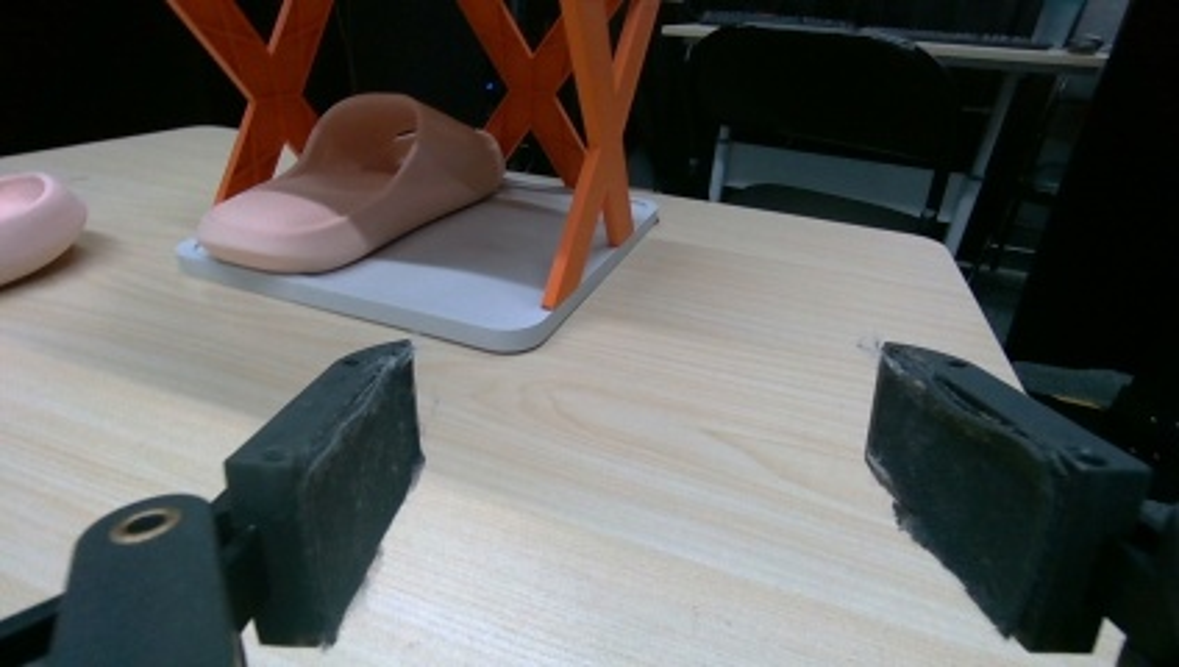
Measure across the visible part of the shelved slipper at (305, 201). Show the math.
Real size ≈ 18.3 cm
Endpoints: (207, 250), (462, 125)
Size in pixels = √((462 - 207)² + (250 - 125)²) = 284 px
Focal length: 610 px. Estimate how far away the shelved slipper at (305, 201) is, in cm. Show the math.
Distance from the camera = focal length · real size / size in pixels = 610 · 18.3 / 284 = 39.3 cm
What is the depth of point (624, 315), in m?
0.337
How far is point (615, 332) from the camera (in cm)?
31.9
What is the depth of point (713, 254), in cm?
43.1
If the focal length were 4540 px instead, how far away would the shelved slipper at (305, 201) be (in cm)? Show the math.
Distance from the camera = focal length · real size / size in pixels = 4540 · 18.3 / 284 = 292.5 cm
